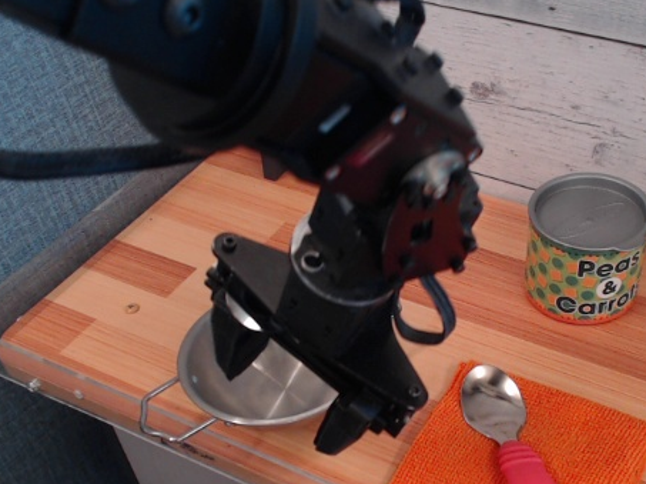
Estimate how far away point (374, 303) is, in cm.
29.4
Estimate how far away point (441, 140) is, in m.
0.226
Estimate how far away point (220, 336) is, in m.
0.358
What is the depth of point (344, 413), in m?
0.339
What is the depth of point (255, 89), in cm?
17.3
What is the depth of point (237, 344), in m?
0.366
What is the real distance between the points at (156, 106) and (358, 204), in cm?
9.8
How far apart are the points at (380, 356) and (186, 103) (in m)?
0.176
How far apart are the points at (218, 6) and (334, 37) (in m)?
0.031
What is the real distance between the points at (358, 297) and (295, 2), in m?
0.134
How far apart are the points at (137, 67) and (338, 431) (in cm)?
21.9
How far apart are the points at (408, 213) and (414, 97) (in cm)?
4.5
